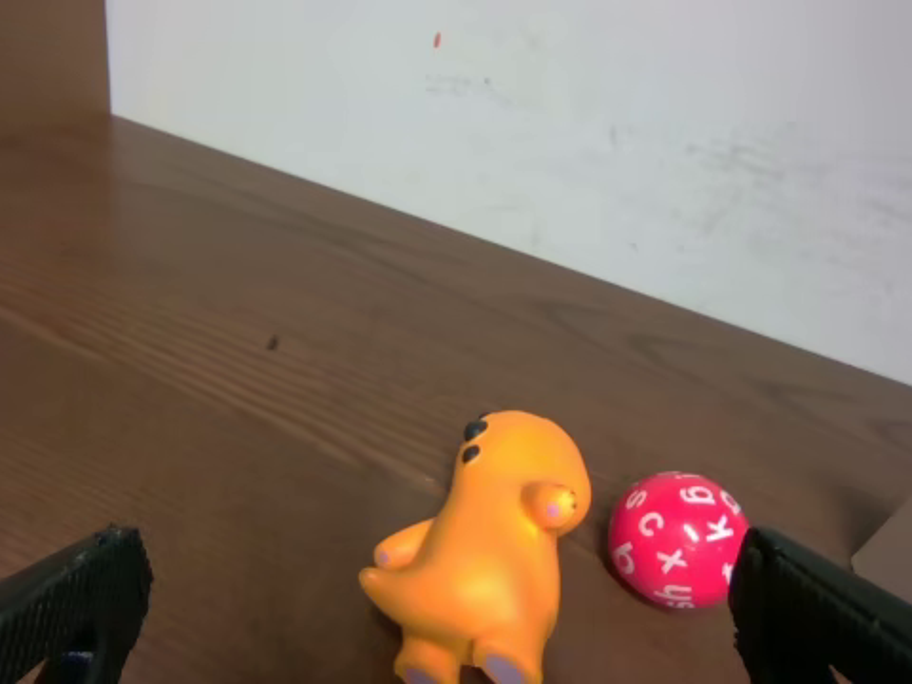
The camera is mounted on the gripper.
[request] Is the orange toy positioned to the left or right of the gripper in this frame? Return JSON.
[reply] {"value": "right"}
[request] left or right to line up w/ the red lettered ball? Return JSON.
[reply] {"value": "right"}
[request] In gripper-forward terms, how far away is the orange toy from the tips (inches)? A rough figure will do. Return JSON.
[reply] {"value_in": 4}
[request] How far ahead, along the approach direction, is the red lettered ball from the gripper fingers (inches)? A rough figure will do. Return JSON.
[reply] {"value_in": 6}
